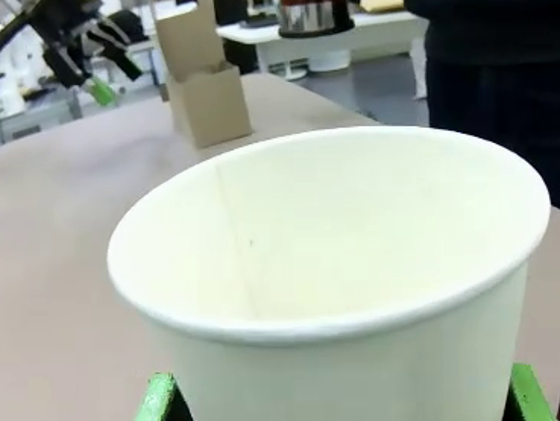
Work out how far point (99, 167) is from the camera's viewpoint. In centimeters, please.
Its depth is about 74.0 centimeters.
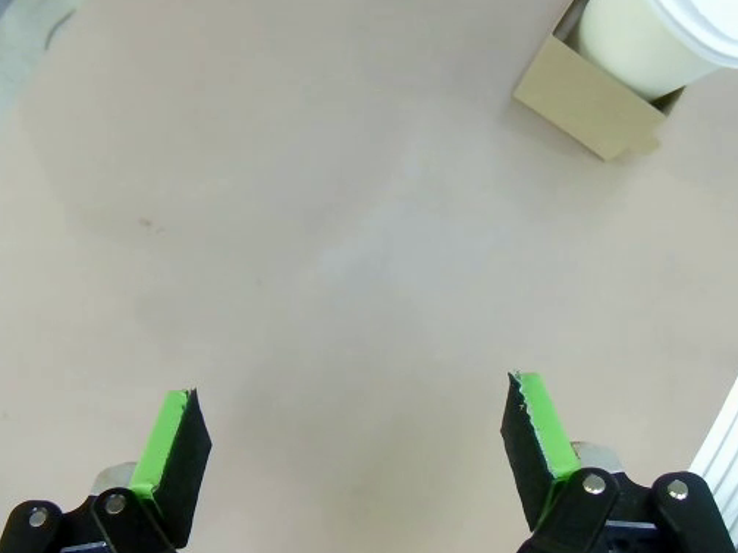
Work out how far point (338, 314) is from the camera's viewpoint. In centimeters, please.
Its depth is about 34.3 centimeters.
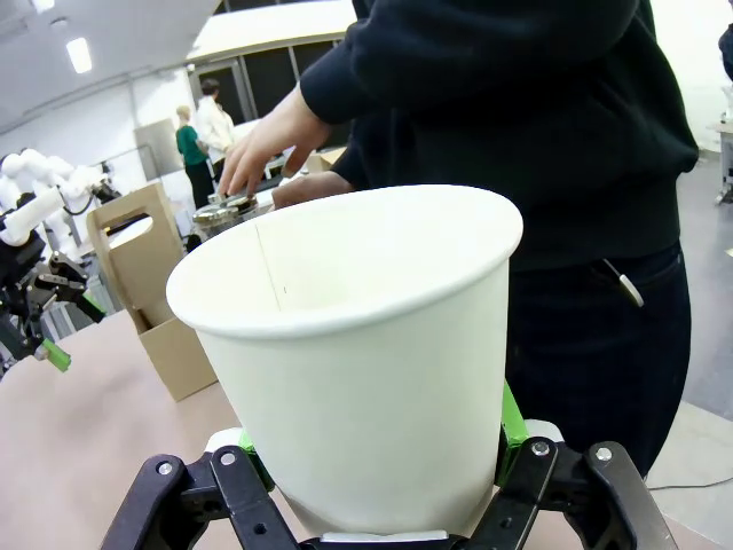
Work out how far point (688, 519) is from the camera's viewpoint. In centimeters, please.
Its depth is about 83.9 centimeters.
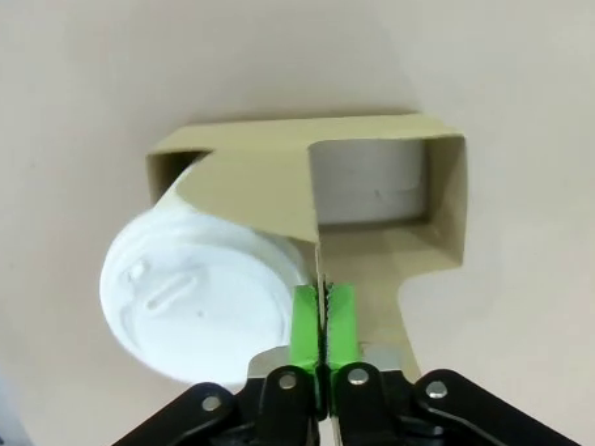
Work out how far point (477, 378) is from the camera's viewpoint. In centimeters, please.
Its depth is about 40.3 centimeters.
